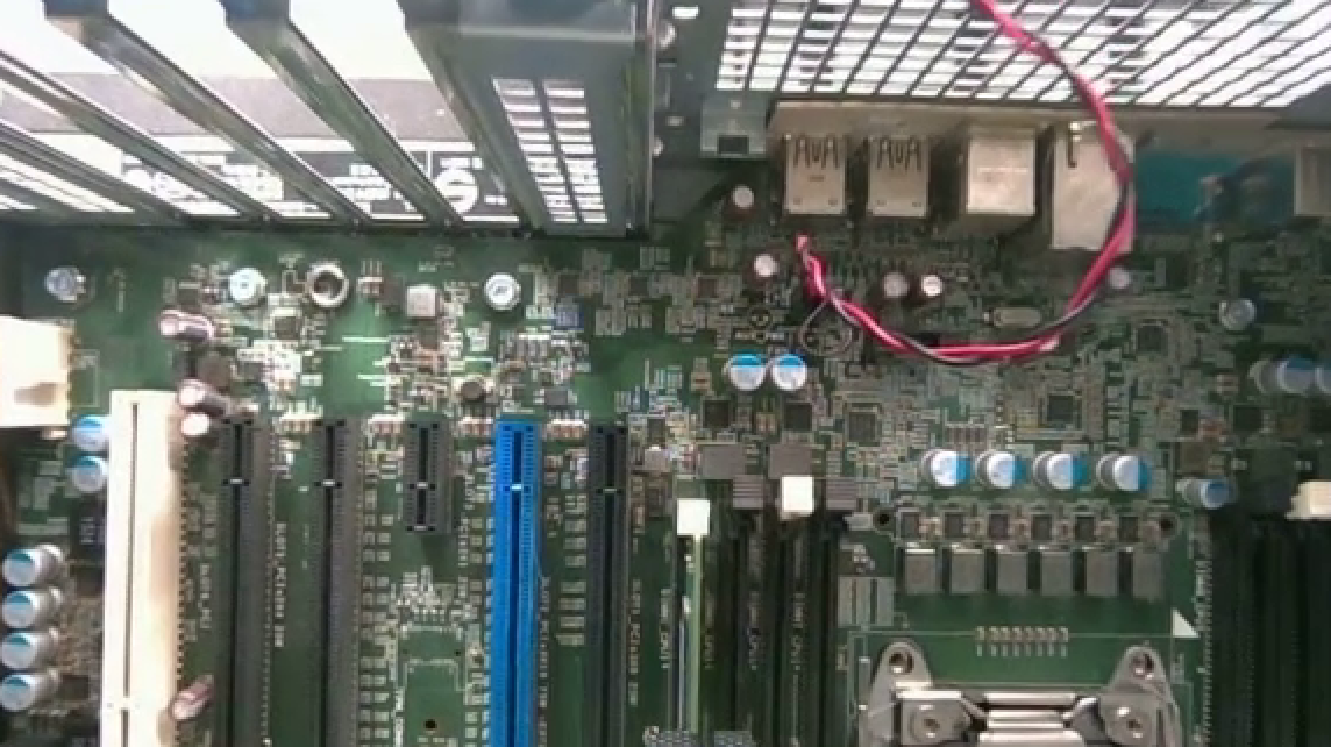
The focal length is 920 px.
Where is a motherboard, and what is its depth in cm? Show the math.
Pixel: (536, 508)
Edge pixels: (67, 594), (1311, 555)
Size in the image = √((1311 - 67)² + (594 - 555)²) = 1245 px
Physical size ≈ 28.8 cm
Distance from the camera = focal length · physical size / size in the image = 920 · 28.8 / 1245 = 21.3 cm
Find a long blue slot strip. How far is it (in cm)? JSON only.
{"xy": [515, 438], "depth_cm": 20.3}
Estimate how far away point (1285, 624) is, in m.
0.211
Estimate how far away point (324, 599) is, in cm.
20.1
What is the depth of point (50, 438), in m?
0.206
